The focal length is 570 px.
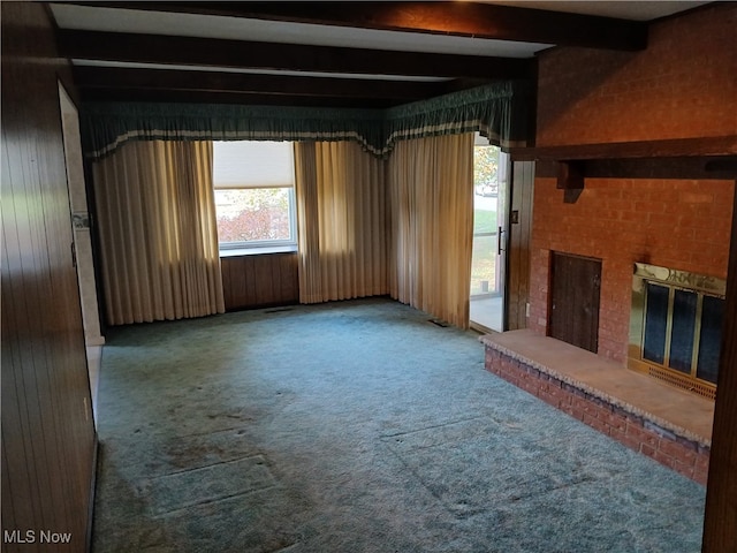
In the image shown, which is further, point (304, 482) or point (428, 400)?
point (428, 400)

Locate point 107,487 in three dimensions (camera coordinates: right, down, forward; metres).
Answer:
(-1.32, 1.07, 2.88)

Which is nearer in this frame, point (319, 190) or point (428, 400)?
point (428, 400)

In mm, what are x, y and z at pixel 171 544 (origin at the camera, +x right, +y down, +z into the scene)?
(-850, 1152, 2459)

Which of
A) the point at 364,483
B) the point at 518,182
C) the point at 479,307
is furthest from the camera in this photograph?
the point at 479,307

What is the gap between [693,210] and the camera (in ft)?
10.3

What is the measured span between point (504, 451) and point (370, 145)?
420cm

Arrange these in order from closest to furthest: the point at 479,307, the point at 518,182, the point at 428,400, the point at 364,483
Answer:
the point at 364,483 < the point at 428,400 < the point at 518,182 < the point at 479,307

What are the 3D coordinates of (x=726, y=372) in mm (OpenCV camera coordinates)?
(646, 174, 1033)

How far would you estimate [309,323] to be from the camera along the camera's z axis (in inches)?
231

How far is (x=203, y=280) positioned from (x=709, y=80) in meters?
4.87

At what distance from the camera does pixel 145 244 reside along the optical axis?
5832 mm

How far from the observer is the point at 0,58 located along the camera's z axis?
1.58 m

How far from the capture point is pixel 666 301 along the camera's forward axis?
3391mm

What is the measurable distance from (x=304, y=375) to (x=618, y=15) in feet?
10.3

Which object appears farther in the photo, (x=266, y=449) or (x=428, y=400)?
(x=428, y=400)

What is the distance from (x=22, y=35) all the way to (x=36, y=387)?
4.15 ft

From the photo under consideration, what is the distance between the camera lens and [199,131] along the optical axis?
5.74 metres

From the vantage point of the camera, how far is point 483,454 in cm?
317

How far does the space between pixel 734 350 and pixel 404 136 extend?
5289 mm

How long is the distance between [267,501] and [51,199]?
168cm

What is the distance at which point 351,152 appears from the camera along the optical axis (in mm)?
6492

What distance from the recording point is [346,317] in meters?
6.06
